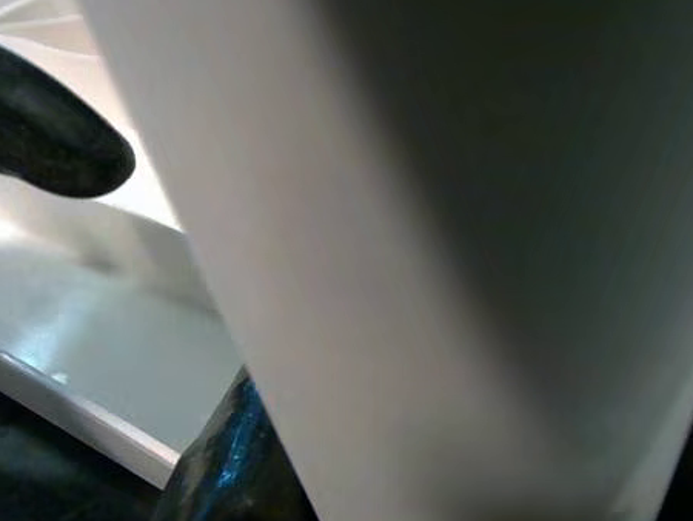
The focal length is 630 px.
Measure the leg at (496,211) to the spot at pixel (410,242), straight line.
7 millimeters
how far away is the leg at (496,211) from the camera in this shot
47 millimeters
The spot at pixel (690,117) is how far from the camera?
46 millimeters
